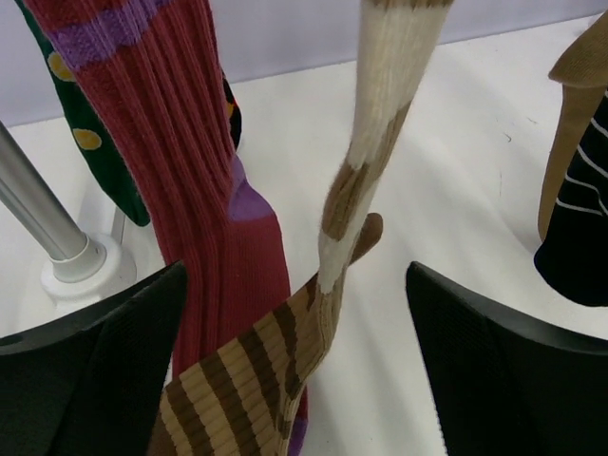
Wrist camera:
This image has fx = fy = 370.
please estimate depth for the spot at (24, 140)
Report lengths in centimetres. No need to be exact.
41 centimetres.
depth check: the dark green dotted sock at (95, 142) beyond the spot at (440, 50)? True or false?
False.
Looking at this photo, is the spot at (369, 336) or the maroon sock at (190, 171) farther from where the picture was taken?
The spot at (369, 336).
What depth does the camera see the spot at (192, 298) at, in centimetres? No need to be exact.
18 centimetres.
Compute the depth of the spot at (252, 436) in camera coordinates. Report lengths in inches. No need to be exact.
7 inches.
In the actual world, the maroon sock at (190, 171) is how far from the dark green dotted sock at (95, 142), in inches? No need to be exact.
4 inches.
